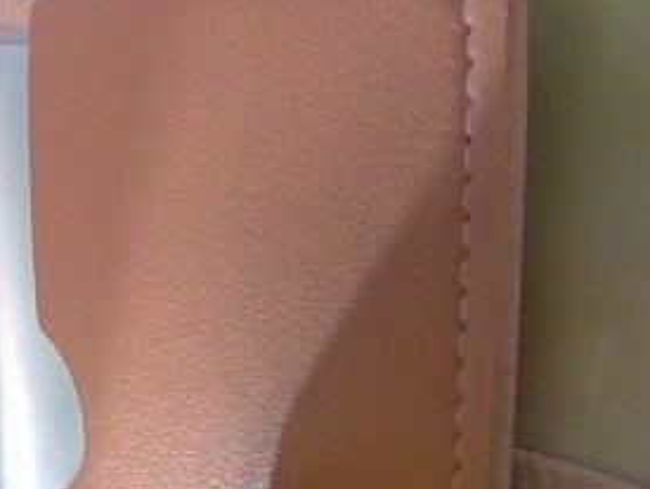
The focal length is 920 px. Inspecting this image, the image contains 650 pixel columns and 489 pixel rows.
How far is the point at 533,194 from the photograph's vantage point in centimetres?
7.6

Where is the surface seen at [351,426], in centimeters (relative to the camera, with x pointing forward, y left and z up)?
(8.3, -0.2, -1.6)

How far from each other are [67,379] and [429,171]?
0.050 meters

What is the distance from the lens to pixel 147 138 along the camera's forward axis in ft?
0.294

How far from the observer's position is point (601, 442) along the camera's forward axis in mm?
76

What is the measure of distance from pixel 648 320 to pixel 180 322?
0.043 meters

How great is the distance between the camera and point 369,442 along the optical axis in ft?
0.269

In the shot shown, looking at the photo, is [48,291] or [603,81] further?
[48,291]

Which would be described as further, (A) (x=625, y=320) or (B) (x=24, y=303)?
(B) (x=24, y=303)

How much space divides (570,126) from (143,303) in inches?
1.79

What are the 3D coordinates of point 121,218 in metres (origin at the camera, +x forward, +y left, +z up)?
(0.093, 0.021, 0.003)

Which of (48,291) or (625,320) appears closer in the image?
(625,320)

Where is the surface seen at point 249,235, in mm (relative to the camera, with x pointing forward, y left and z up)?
(85, 7, 1)

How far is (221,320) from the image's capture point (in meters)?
0.089

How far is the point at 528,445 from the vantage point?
0.080m

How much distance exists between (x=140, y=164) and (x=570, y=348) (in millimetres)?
43

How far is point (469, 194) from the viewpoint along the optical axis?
7.4cm

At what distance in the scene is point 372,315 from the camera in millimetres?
80

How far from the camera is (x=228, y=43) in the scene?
0.274 feet
